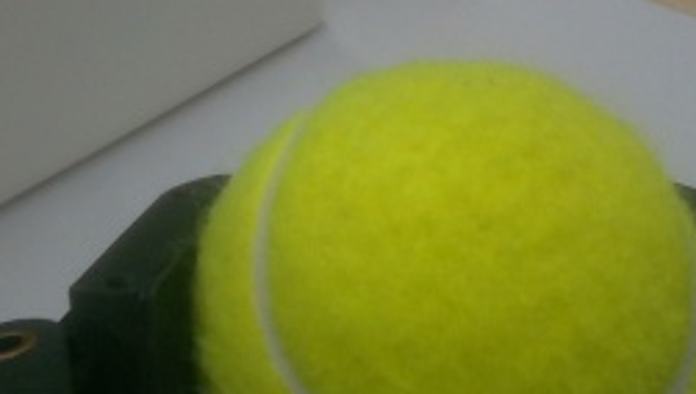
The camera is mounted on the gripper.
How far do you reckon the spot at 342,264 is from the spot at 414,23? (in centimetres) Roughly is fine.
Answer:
About 27 centimetres apart.
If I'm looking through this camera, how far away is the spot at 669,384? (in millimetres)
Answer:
I'd estimate 64 millimetres.
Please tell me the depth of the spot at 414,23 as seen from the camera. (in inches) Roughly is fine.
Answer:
I'd say 12 inches.
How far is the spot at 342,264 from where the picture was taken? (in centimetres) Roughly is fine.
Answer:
Its depth is about 6 centimetres.
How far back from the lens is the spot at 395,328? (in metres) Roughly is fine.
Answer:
It's roughly 0.06 metres from the lens.
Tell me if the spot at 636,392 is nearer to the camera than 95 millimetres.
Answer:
yes
